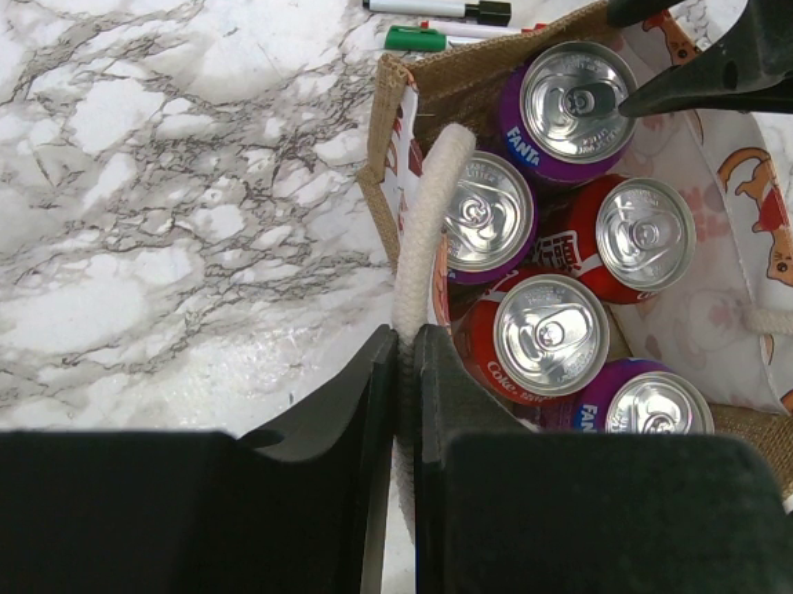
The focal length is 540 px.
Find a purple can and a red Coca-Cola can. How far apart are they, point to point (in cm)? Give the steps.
Purple can: at (563, 126), depth ≈ 23.8 cm
Red Coca-Cola can: at (621, 234), depth ≈ 25.1 cm
Offset in the image plane ≈ 5.6 cm
Depth offset = 25.1 − 23.8 = 1.3 cm
Straight-line distance = √(offset in the image plane² + depth offset²) = √(5.6² + 1.3²) = 5.7 cm
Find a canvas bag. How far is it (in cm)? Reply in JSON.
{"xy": [710, 153], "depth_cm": 25.7}
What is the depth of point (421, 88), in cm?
21.7
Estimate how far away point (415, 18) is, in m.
0.378
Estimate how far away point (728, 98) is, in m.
0.192
